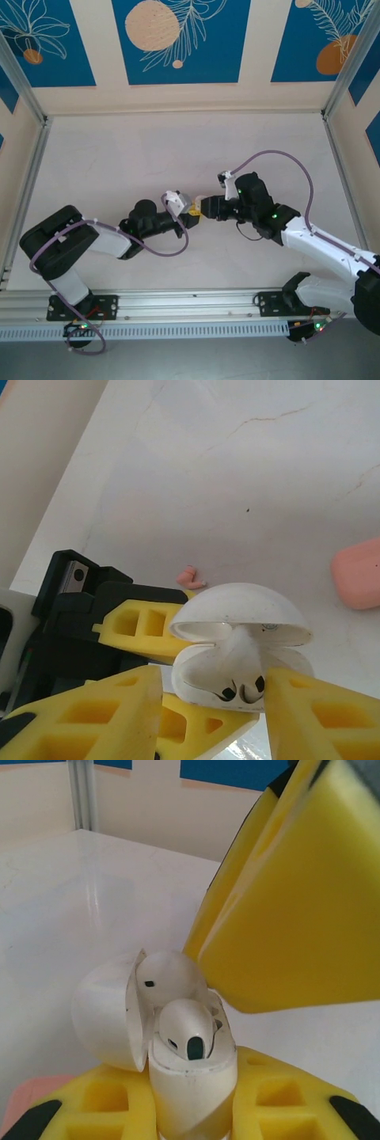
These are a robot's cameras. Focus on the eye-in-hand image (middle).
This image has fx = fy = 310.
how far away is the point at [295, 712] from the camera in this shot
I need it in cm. 6.3 cm.
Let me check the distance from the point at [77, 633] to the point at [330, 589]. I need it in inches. 7.1 in.
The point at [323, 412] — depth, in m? 0.277 m.
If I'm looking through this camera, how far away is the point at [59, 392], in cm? 63.7 cm.
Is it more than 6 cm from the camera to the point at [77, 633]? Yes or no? Yes.
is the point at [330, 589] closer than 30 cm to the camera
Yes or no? Yes.
